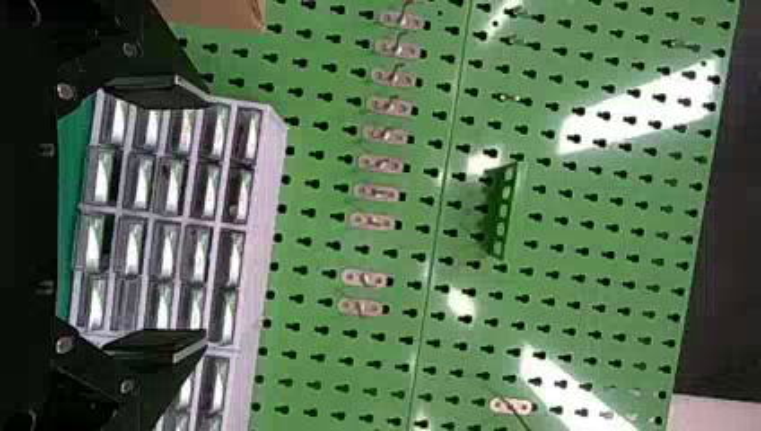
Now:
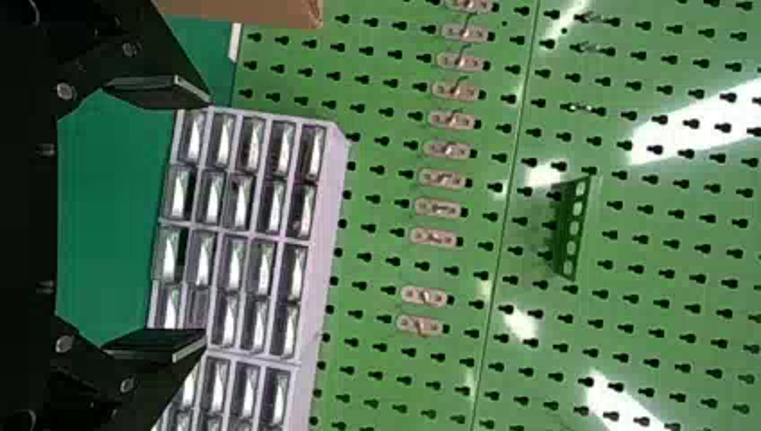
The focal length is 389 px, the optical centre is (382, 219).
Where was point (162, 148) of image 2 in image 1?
[81, 128]
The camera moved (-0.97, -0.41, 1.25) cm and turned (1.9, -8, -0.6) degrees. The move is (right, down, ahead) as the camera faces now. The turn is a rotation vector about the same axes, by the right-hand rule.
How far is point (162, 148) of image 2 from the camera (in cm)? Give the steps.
In image 1: (81, 128)
Lens distortion: small
Without the rotation = (81, 128) rotated by (-1.9, 8, 0.6) degrees = (162, 146)
Parallax in y = 146 − 148 = -2 px, too small to triangulate
Estimated depth ≈ 54.7 cm
